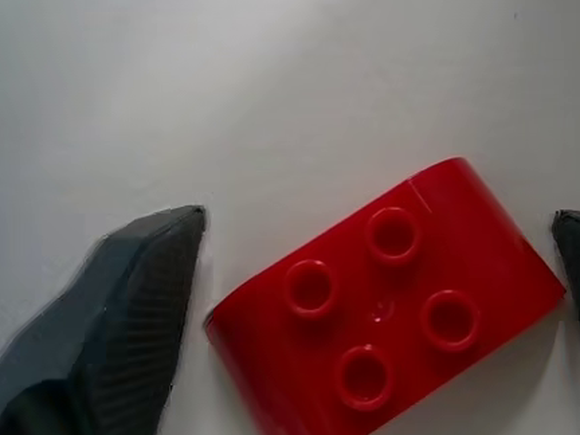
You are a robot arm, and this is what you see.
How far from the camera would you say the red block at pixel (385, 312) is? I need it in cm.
Estimated at 8.5cm.

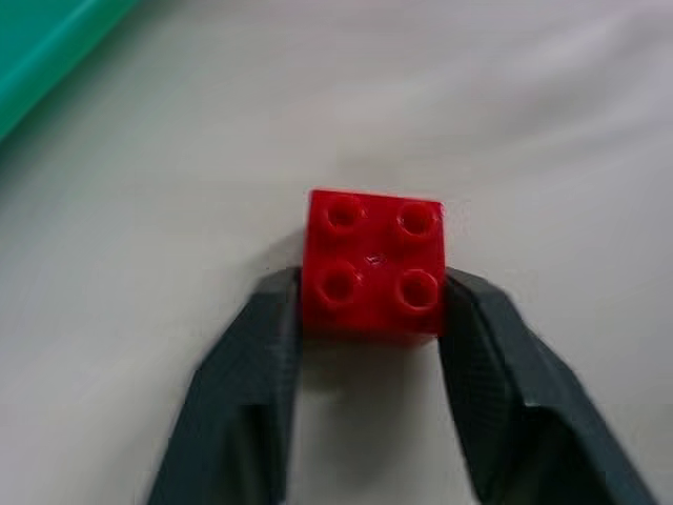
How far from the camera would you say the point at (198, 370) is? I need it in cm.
Estimated at 6.8cm.

